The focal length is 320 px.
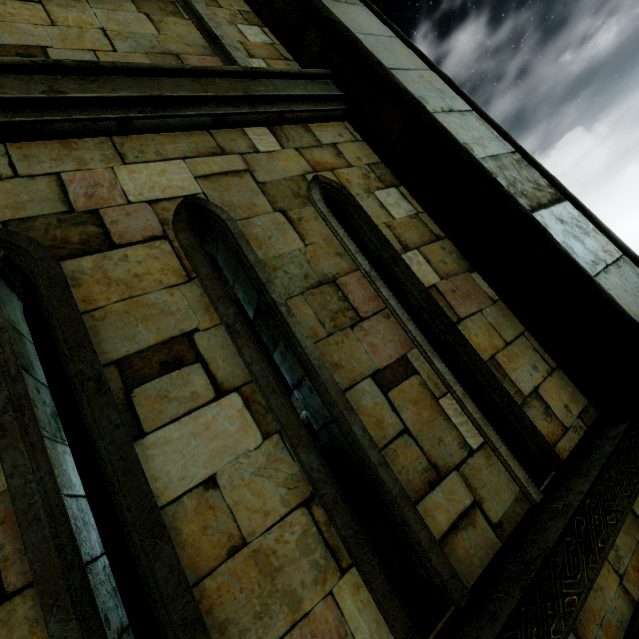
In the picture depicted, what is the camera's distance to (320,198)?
2.36m

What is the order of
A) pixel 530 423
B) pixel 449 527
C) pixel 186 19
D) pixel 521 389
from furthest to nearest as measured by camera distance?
pixel 186 19 > pixel 521 389 > pixel 530 423 > pixel 449 527

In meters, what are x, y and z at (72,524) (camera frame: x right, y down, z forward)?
(-0.90, 0.75, 1.16)

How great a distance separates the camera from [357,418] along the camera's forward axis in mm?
1625

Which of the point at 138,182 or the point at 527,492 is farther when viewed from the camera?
the point at 138,182

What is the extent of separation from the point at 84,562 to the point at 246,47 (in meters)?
4.09

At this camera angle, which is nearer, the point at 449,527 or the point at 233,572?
the point at 233,572

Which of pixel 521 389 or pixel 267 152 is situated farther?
pixel 267 152

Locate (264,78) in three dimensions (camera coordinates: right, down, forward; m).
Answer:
(-0.47, -2.03, 2.69)

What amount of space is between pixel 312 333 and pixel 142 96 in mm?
1949

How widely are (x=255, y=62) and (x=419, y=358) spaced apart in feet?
10.5

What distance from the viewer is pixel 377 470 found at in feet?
5.04

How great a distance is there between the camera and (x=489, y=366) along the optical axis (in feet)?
6.94

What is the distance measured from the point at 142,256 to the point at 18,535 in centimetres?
126

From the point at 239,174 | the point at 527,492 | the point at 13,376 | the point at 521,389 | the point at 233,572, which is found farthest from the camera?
the point at 239,174

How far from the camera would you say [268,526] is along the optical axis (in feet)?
4.33

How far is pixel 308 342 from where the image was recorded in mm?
1747

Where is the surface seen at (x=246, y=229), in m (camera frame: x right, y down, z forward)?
(-0.47, -0.58, 2.05)

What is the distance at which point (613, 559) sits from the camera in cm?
172

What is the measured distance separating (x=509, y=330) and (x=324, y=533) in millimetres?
1878

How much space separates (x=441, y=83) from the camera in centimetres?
283

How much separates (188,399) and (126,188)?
1.36m

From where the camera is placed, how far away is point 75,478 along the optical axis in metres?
1.39
